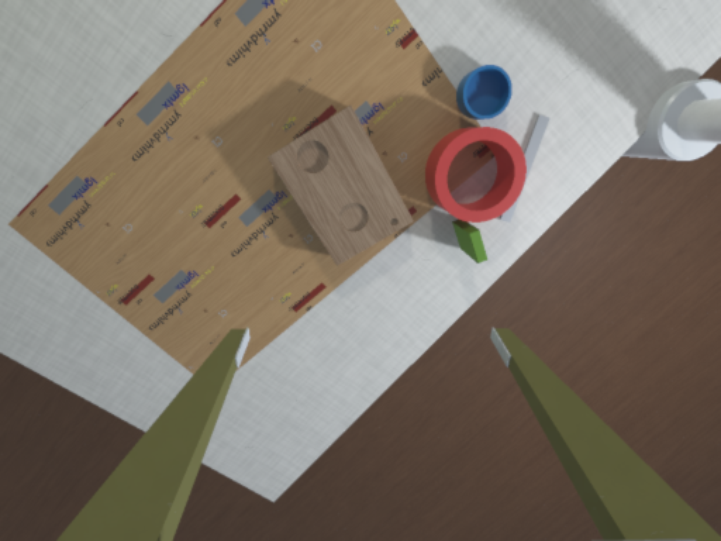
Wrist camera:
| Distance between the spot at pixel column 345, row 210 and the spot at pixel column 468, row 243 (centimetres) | 14.6 |
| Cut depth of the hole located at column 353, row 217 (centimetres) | 0.4 |
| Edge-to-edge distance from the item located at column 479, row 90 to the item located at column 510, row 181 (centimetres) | 0.8 |
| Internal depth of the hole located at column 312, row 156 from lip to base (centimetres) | 0.6 |
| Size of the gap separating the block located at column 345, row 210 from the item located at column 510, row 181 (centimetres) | 3.5 |
